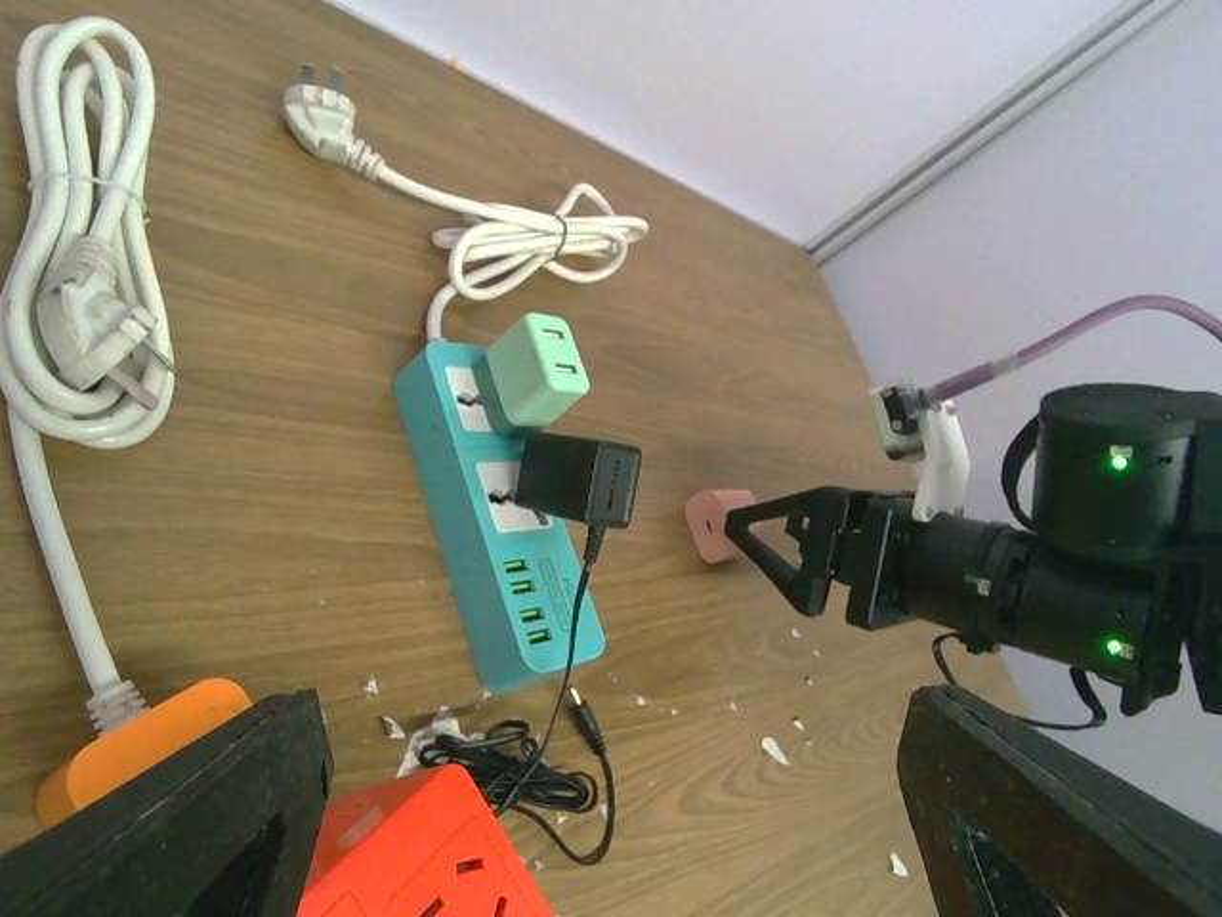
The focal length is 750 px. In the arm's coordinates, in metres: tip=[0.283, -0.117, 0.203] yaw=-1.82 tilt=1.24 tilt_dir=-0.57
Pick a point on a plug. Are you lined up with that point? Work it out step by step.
Plug: pixel (319, 115)
Where the gripper would land if lowered vertically: (150, 909)
Error right in the image ~ -0.049 m (measured parallel to the ground, though from here the point appears right of the landing spot)
Error up in the image ~ 0.340 m
Image right, in the arm's axes = (cos(yaw), sin(yaw)) = (cos(-1.82), sin(-1.82)) = (-0.247, -0.969)
Image up, in the arm's axes = (-sin(yaw), cos(yaw)) = (0.969, -0.247)
Move = error right * image right + error up * image up = -0.049 * (-0.247, -0.969) + 0.340 * (0.969, -0.247) = (0.342, -0.036) m
Goal = tip + move = (0.283, -0.117) + (0.342, -0.036) = (0.625, -0.153) m
Length of the move = sqrt(0.342**2 + (-0.036)**2) = 0.344 m
Lined up (within 0.02 m)? 0.344 >= 0.02, so no
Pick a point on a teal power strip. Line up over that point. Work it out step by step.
Teal power strip: pixel (510, 554)
Where the gripper would land if lowered vertically: (150, 909)
Error right in the image ~ 0.087 m
Error up in the image ~ 0.137 m
Image right, in the arm's axes = (cos(yaw), sin(yaw)) = (cos(-1.82), sin(-1.82)) = (-0.247, -0.969)
Image up, in the arm's axes = (-sin(yaw), cos(yaw)) = (0.969, -0.247)
Move = error right * image right + error up * image up = 0.087 * (-0.247, -0.969) + 0.137 * (0.969, -0.247) = (0.111, -0.118) m
Goal = tip + move = (0.283, -0.117) + (0.111, -0.118) = (0.394, -0.235) m
Length of the move = sqrt(0.111**2 + (-0.118)**2) = 0.162 m
Lined up before the move (within 0.02 m)? 0.162 >= 0.02, so no
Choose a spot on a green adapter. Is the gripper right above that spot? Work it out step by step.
Green adapter: pixel (531, 377)
Where the gripper would land if lowered vertically: (150, 909)
Error right in the image ~ 0.065 m
Error up in the image ~ 0.200 m
Image right, in the arm's axes = (cos(yaw), sin(yaw)) = (cos(-1.82), sin(-1.82)) = (-0.247, -0.969)
Image up, in the arm's axes = (-sin(yaw), cos(yaw)) = (0.969, -0.247)
Move = error right * image right + error up * image up = 0.065 * (-0.247, -0.969) + 0.200 * (0.969, -0.247) = (0.178, -0.112) m
Goal = tip + move = (0.283, -0.117) + (0.178, -0.112) = (0.461, -0.229) m
Length of the move = sqrt(0.178**2 + (-0.112)**2) = 0.210 m
Lined up (within 0.02 m)? 0.210 >= 0.02, so no
